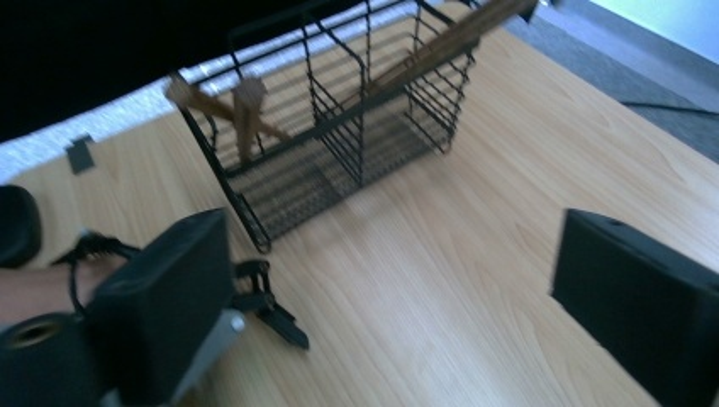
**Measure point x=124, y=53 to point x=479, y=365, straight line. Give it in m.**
1.212 meters

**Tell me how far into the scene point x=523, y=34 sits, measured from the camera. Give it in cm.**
154.5 centimeters

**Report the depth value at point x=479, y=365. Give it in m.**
0.259 meters

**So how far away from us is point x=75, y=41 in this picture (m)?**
0.939 meters

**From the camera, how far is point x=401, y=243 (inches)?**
12.4 inches

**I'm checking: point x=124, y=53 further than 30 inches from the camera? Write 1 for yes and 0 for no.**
1

